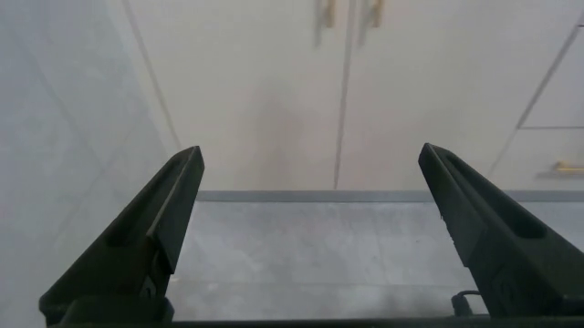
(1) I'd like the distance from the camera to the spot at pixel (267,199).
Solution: Depth: 96.5 centimetres.
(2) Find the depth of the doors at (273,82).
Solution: Its depth is about 63.9 centimetres.
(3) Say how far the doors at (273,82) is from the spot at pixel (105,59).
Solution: 32.6 centimetres or so.
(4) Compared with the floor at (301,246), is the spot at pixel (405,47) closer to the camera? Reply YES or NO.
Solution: YES
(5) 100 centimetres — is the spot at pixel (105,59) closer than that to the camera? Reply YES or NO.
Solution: YES
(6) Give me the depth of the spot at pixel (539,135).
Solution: About 70.9 centimetres.
